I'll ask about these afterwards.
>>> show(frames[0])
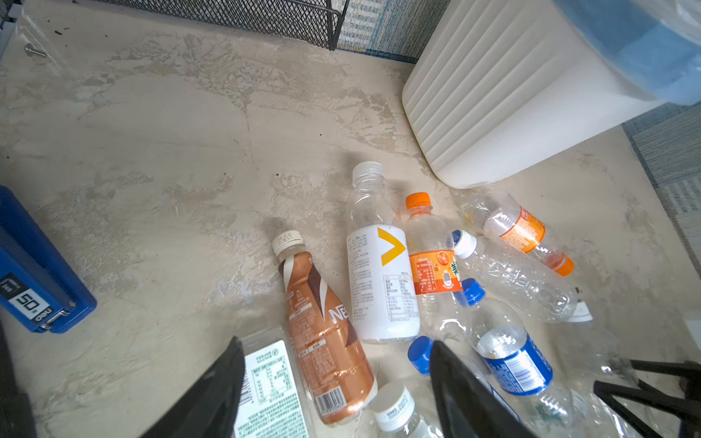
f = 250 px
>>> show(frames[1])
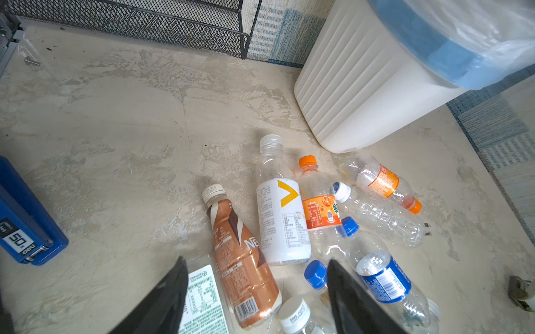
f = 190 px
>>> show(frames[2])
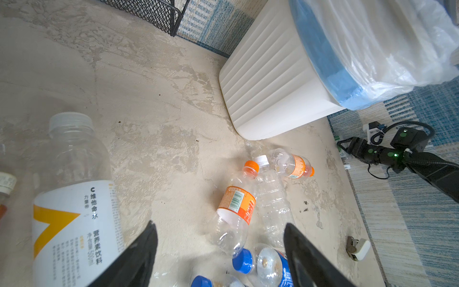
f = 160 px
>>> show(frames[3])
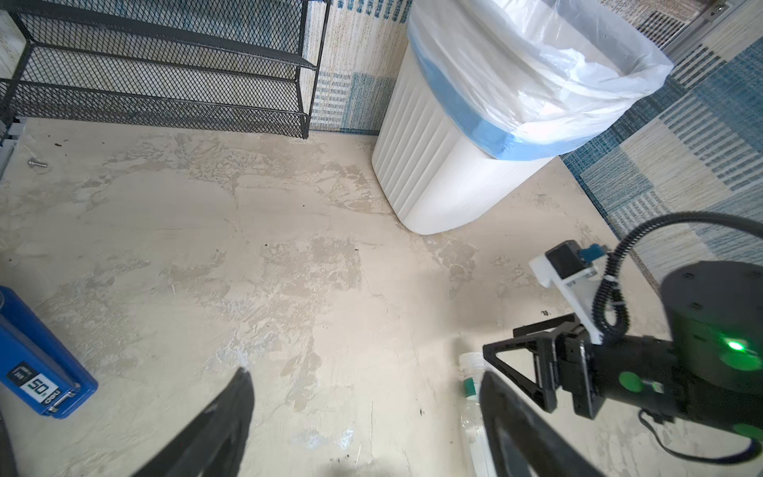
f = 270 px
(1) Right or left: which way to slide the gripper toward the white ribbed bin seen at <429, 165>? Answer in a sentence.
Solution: Horizontally, the white ribbed bin seen at <429, 165> is offset from the gripper to the right.
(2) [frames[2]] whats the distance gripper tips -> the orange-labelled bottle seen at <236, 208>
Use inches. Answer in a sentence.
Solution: Measured at the fingertips, my distance to the orange-labelled bottle seen at <236, 208> is 6.7 inches.
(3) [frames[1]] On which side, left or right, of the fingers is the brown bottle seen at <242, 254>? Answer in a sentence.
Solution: In the photo, the brown bottle seen at <242, 254> is found to the left of the gripper.
